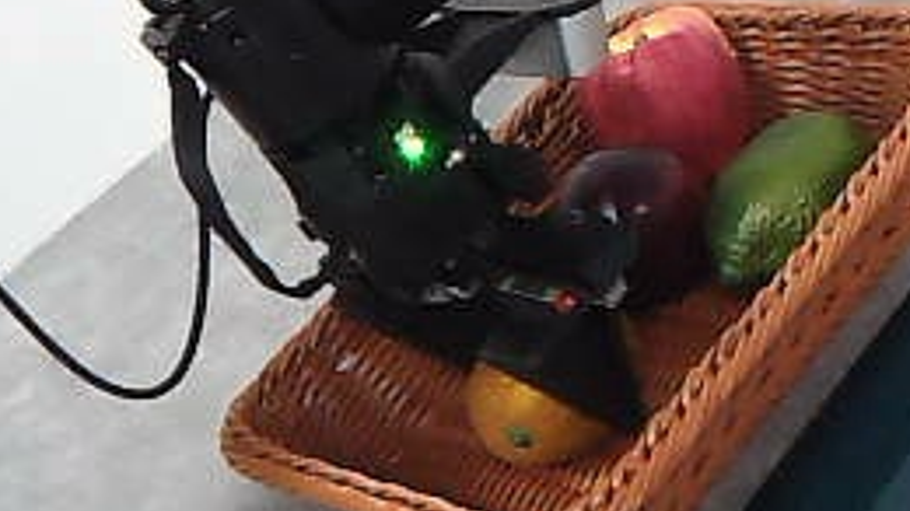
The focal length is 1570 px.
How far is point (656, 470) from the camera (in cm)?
49.1
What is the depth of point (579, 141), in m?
0.680
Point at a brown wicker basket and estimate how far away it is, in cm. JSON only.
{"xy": [355, 421], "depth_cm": 61.6}
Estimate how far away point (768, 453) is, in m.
0.567
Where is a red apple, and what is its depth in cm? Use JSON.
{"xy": [663, 89], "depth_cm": 62.8}
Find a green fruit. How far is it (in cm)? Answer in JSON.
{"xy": [782, 183], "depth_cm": 57.5}
